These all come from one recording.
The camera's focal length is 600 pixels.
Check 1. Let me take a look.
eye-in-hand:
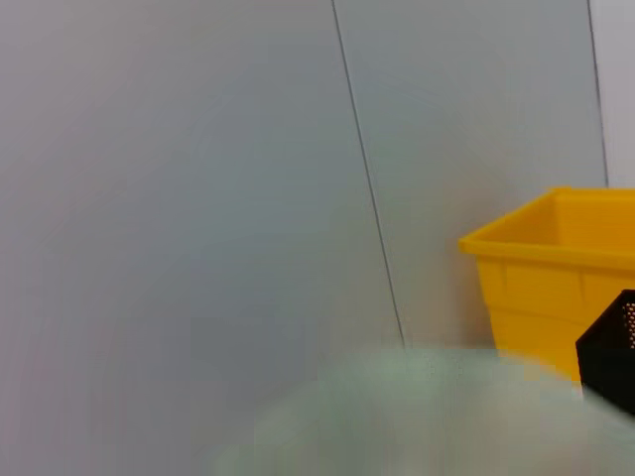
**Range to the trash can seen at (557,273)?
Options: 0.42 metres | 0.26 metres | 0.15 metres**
0.42 metres

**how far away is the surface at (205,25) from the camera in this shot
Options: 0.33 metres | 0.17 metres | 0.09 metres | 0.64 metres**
0.33 metres

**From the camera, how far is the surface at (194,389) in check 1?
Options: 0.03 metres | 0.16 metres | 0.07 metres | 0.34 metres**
0.34 metres

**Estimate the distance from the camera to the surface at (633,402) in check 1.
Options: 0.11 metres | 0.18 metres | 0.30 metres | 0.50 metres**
0.30 metres

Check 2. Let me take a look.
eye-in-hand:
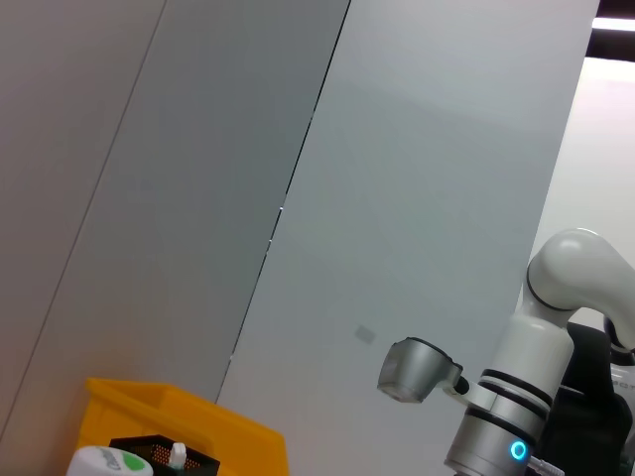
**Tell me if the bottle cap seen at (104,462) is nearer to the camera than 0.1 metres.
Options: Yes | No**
No

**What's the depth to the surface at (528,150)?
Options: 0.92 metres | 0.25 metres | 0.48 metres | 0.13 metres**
0.92 metres

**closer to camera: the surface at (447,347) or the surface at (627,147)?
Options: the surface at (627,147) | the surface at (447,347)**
the surface at (447,347)

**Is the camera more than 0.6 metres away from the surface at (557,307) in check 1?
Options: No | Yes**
No

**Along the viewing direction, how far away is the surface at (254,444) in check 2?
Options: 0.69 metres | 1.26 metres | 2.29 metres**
0.69 metres

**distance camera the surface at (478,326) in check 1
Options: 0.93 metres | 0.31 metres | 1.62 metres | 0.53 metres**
0.53 metres

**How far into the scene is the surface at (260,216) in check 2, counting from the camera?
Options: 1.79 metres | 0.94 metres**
0.94 metres

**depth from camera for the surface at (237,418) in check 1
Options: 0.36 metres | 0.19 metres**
0.36 metres

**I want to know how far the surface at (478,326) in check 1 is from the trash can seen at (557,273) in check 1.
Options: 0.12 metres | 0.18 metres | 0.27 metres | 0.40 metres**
0.12 metres

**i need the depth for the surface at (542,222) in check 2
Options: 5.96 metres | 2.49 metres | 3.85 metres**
2.49 metres

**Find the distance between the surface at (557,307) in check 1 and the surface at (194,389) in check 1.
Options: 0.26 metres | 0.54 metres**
0.26 metres

